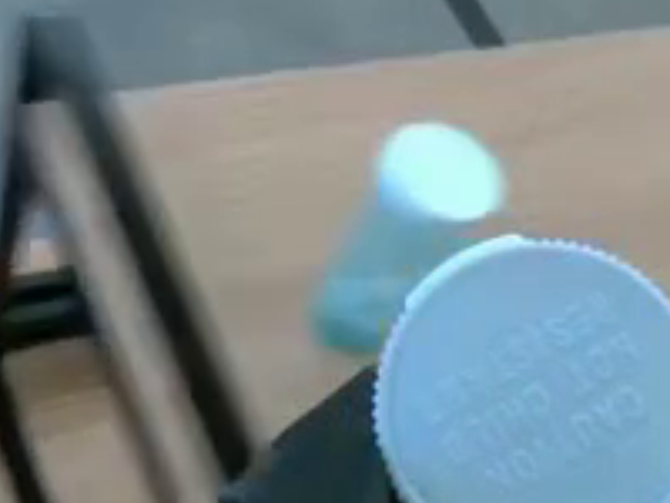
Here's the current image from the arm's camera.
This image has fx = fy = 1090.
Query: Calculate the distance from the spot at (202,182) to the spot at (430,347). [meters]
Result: About 0.209 m.
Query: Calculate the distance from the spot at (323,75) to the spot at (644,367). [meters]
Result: About 0.254 m.
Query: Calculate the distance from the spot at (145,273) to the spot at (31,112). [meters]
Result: About 0.057 m.
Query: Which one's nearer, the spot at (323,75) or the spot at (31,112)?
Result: The spot at (31,112).
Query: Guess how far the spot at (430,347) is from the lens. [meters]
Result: About 0.085 m.
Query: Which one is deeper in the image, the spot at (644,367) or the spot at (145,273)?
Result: The spot at (145,273).
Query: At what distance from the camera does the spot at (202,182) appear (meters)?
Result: About 0.289 m.
